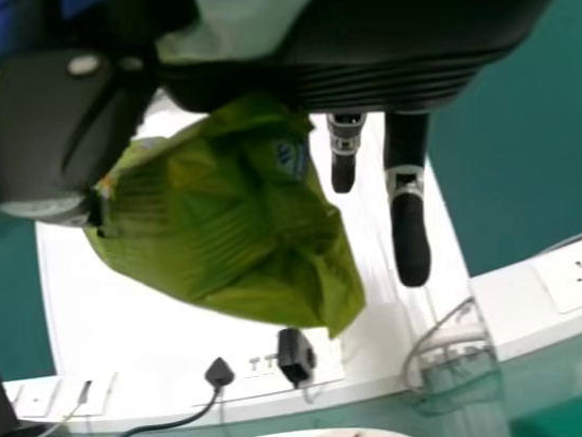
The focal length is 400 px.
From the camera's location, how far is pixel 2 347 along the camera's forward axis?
2.588 ft

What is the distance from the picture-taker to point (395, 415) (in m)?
0.380

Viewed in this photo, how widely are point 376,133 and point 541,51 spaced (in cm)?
29.0

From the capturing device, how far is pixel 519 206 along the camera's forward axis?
1.625ft

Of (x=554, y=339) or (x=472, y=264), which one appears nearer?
(x=554, y=339)

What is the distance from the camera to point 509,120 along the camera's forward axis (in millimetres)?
512

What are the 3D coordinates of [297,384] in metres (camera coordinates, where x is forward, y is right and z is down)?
(0.452, 0.006, 0.196)

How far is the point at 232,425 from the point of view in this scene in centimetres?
48.3

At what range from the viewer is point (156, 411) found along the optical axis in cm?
53.0

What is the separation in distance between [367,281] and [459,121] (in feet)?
0.877

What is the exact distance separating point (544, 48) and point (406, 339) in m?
0.474

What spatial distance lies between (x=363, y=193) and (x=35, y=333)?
731 mm

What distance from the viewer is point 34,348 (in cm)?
74.4

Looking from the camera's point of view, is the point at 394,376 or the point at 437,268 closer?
the point at 394,376

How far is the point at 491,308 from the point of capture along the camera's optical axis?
439mm

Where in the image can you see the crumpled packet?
(238,223)

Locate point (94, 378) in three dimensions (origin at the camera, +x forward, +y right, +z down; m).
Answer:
(0.639, -0.352, 0.284)
